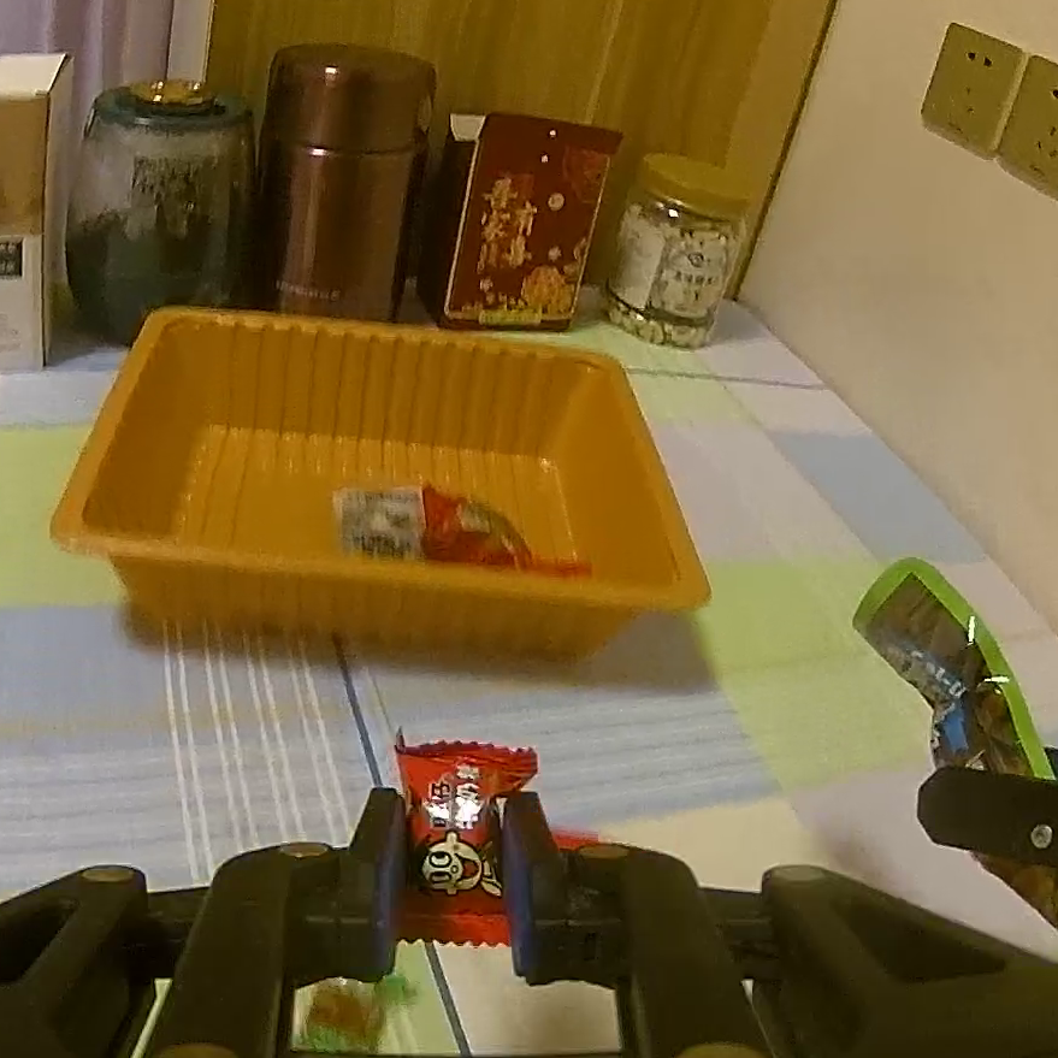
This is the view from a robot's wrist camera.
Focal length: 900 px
Query: Is a small cleared corner of the counter enough for the wall socket @ 974,82 if it's enough for the orange tray @ 231,425?
Result: yes
Query: Pulling the orange tray @ 231,425 to centre it in the picture: is the leading edge its left or right side?
Result: right
